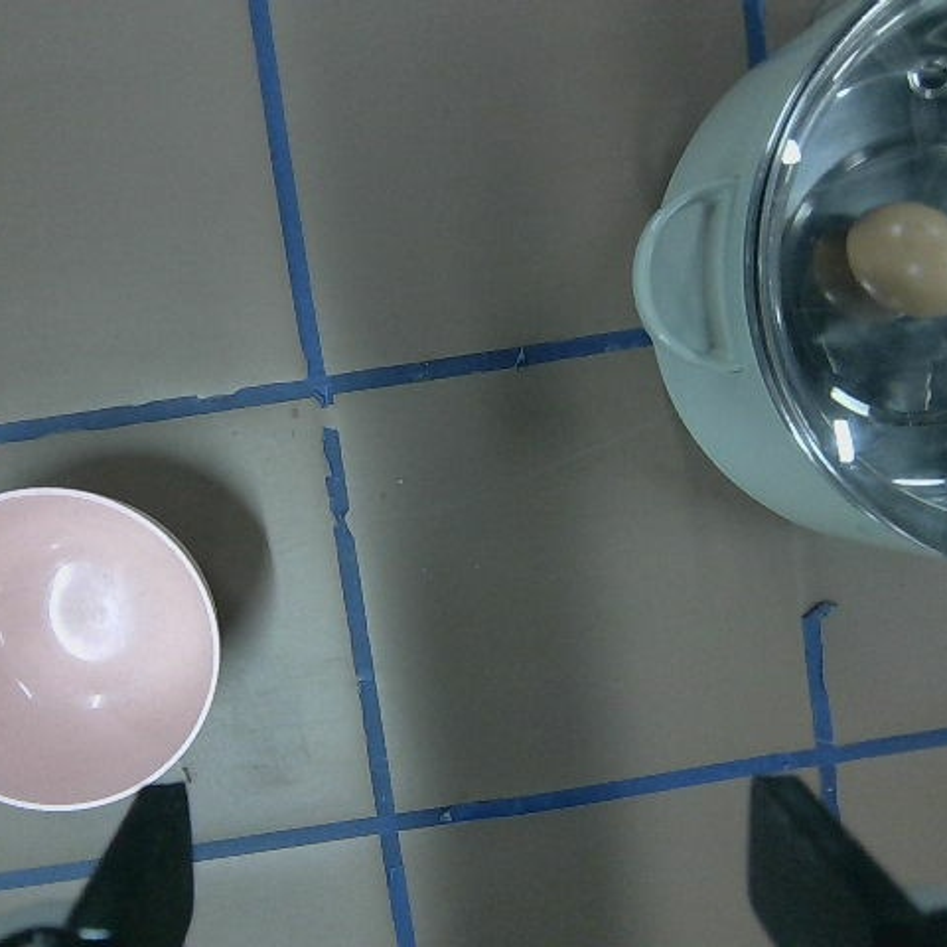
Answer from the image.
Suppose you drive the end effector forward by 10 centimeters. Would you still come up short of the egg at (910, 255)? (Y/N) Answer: Y
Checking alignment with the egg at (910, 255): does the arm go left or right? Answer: right
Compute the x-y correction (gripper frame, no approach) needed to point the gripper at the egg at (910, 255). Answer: right: 20.7 centimeters, up: 12.5 centimeters
